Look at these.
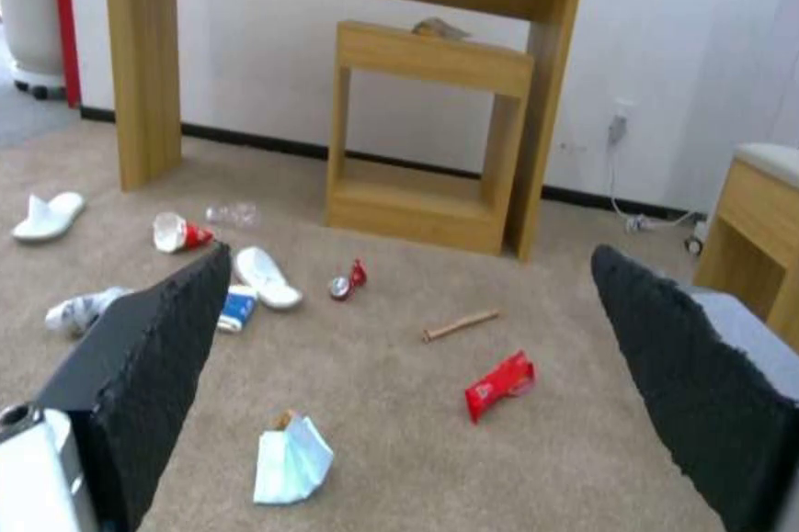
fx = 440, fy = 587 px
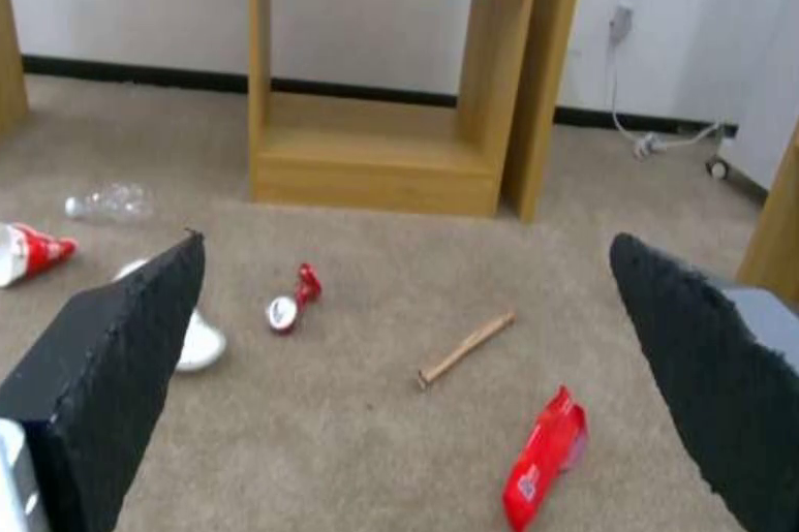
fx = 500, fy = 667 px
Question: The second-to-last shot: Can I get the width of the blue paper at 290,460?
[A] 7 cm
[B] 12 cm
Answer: B

